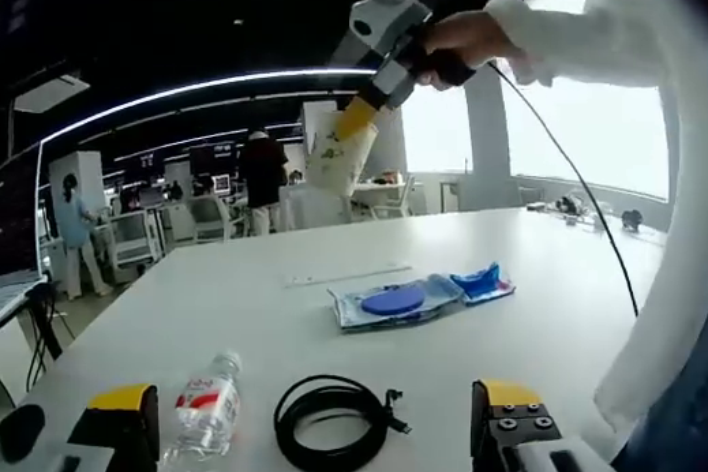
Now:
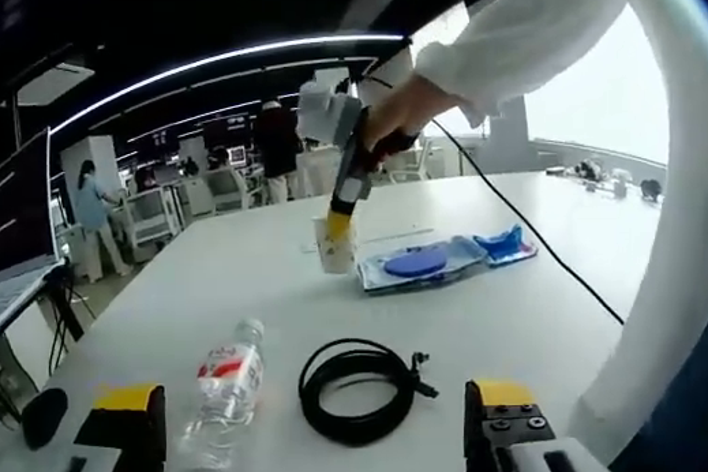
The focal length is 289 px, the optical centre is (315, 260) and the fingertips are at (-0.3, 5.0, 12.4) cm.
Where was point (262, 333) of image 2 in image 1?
[239, 367]
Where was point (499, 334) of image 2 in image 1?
[473, 371]
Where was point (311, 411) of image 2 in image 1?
[287, 444]
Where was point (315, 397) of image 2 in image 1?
[290, 431]
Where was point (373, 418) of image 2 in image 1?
[346, 451]
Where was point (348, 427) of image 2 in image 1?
[323, 460]
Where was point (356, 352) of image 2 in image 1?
[331, 388]
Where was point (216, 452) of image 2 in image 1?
out of view
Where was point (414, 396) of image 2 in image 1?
[387, 431]
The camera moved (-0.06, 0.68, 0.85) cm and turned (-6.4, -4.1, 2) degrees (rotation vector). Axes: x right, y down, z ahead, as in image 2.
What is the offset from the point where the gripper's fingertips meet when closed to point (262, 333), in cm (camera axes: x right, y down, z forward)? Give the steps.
Same point in image 1: (239, 367)
Lens distortion: small
Corrected for the turn = (239, 367) rotated by (6.4, 4.1, -2) degrees = (266, 332)
Parallax in x = 266 - 262 = 4 px, too small to triangulate
Estimated depth ~ 32.0 cm
Right of the camera ~ -6.0 cm
Down from the camera ~ 8.4 cm
From the fingertips = (right, down, depth) - fingertips = (-6.0, 8.4, 32.0) - (-0.3, 5.0, 12.4) = (-5.7, 3.4, 19.6) cm
If I closed now, would that point be between the fingertips? no
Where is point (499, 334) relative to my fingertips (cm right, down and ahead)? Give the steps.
Same point in image 1: (473, 371)
Lens distortion: too large to triangulate
Estimated depth ~ 27.2 cm
Right of the camera ~ 21.0 cm
Down from the camera ~ 8.5 cm
From the fingertips = (right, down, depth) - fingertips = (21.0, 8.5, 27.2) - (-0.3, 5.0, 12.4) = (21.3, 3.5, 14.8) cm
If I closed now, would that point be between the fingertips? no
